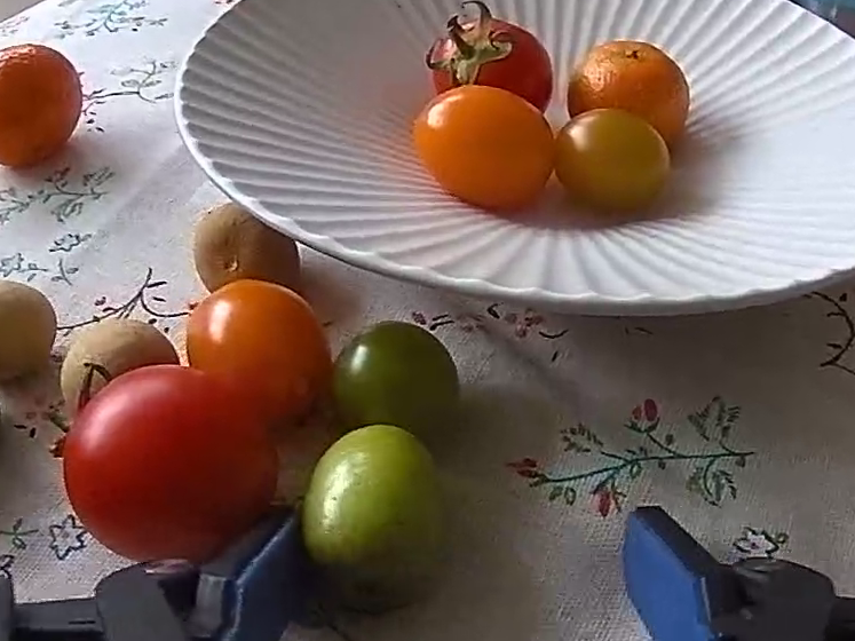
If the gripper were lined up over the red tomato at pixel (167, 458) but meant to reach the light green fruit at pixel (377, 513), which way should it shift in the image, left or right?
right
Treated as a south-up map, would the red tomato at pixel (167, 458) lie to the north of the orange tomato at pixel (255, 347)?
yes
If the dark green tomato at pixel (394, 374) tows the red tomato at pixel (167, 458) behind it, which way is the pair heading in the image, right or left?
right
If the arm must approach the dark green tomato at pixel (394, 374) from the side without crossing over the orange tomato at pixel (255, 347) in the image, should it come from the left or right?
right
